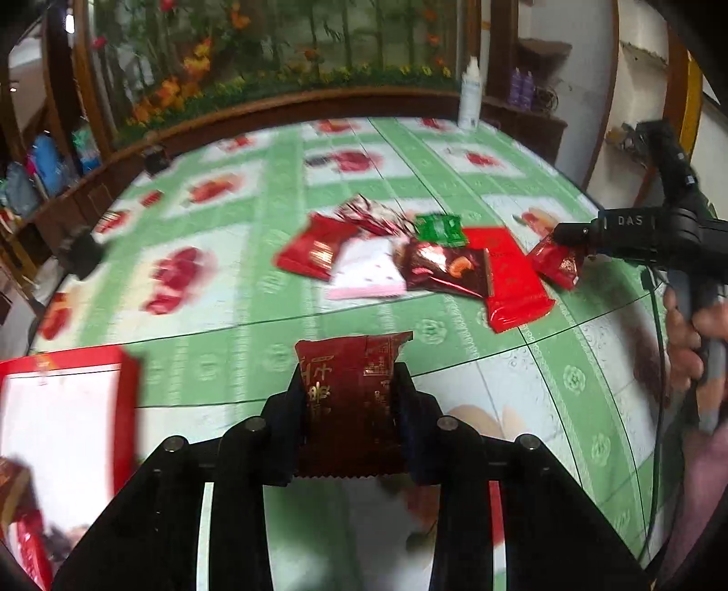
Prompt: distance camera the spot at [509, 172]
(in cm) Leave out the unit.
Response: 35.1

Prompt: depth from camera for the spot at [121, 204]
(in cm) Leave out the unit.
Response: 36.8

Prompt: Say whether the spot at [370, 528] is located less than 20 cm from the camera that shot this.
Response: yes

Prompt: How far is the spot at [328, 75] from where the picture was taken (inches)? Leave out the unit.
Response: 36.5

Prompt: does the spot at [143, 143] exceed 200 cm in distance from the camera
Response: no

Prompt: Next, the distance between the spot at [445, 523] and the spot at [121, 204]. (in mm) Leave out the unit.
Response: 593

